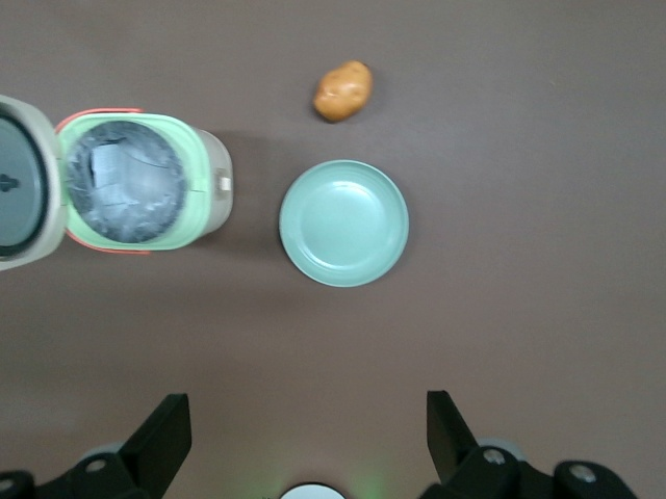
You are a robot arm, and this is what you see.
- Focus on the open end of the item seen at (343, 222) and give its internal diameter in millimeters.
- 186 millimeters.
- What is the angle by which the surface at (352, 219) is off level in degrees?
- 1°.
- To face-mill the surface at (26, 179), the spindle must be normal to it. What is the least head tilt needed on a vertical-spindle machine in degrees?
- 42°.
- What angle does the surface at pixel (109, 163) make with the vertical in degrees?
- 87°.
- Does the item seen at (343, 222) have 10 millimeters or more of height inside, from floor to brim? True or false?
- True.
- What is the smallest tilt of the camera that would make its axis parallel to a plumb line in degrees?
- 10°.
